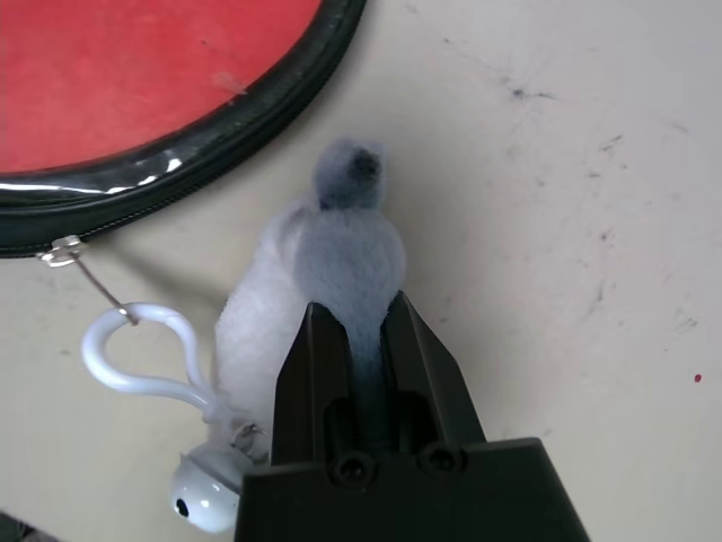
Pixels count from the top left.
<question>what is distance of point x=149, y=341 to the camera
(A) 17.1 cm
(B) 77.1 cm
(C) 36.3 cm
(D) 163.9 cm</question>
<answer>A</answer>
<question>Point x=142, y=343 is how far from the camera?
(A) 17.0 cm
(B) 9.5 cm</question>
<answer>A</answer>
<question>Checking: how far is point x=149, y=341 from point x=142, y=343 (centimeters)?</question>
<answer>0.3 cm</answer>
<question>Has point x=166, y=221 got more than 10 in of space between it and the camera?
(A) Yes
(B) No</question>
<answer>B</answer>
